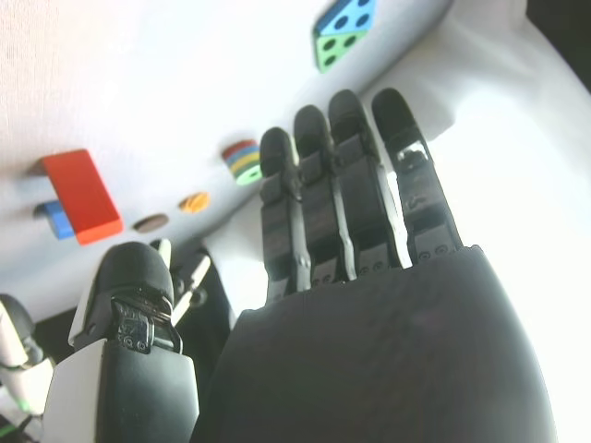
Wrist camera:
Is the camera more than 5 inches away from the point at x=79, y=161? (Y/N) Y
